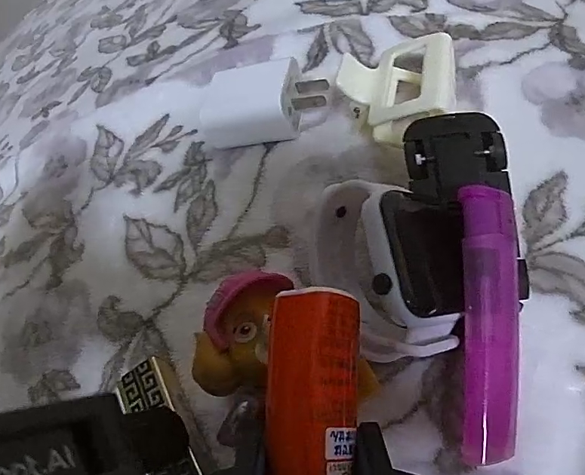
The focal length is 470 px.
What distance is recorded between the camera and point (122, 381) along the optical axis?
0.535 ft

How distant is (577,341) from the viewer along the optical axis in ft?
0.42

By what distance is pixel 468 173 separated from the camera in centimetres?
14.0

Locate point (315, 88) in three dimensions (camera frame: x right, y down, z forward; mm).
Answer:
(11, -73, 219)

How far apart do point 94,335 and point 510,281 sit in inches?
6.90

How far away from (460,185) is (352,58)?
86 mm

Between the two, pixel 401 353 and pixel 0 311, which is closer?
pixel 401 353

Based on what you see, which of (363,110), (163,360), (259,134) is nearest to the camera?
(163,360)

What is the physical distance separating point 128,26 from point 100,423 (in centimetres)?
40.3

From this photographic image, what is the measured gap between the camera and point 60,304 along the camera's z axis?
0.22 meters

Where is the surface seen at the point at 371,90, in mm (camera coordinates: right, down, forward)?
(33, -64, 190)

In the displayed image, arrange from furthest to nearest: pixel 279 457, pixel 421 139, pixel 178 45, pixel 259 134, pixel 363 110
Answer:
1. pixel 178 45
2. pixel 259 134
3. pixel 363 110
4. pixel 421 139
5. pixel 279 457

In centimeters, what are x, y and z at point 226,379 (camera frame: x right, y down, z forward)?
(-2.1, 4.3, 13.6)

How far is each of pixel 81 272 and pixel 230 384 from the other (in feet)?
0.42

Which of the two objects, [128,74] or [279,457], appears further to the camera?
[128,74]

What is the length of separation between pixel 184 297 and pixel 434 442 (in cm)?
11.6

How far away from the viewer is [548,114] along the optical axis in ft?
0.59

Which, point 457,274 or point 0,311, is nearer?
point 457,274

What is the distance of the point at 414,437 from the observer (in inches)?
5.19

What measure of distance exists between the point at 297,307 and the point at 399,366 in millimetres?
55

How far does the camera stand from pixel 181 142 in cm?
24.9

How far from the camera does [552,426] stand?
118mm

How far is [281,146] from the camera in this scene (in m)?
0.22
